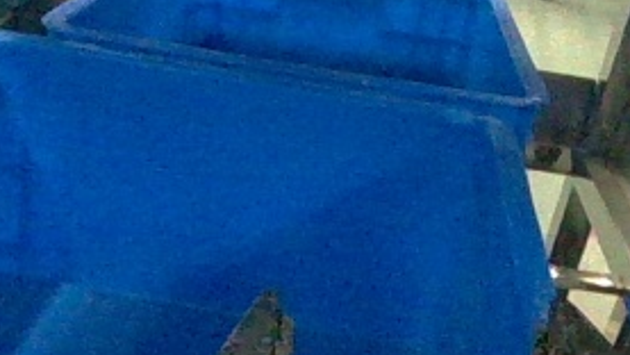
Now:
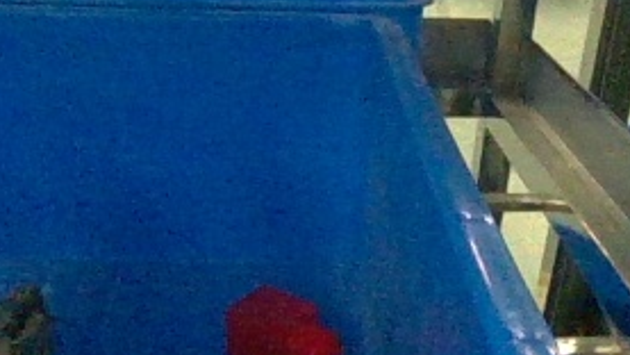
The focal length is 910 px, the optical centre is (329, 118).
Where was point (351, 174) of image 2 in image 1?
[441, 267]
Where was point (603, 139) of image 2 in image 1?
out of view
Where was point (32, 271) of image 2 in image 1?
[118, 309]
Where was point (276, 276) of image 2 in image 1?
[351, 353]
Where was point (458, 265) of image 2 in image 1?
out of view
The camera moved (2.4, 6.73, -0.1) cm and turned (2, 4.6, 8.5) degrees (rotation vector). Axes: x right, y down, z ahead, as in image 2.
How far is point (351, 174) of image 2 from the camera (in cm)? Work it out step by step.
Same point in image 1: (441, 267)
Lens distortion: small
Corrected for the turn = (441, 267) rotated by (-2, -4.6, -8.5) degrees = (391, 286)
Disparity in y = 286 - 174 = 112 px
Pixels from centre = 286 - 118 = 168 px
Depth = (focal length × move down - pixels from centre × move ahead) / disparity = (910 × 6.73 - 168 × (-0.1)) / 112 = (6124.3 - (-16.8)) / 112 = 6141.1 / 112 = 54.8 cm
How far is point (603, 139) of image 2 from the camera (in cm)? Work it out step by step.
Same point in image 1: out of view, so can't triangulate
Estimated depth ≈ 78.3 cm
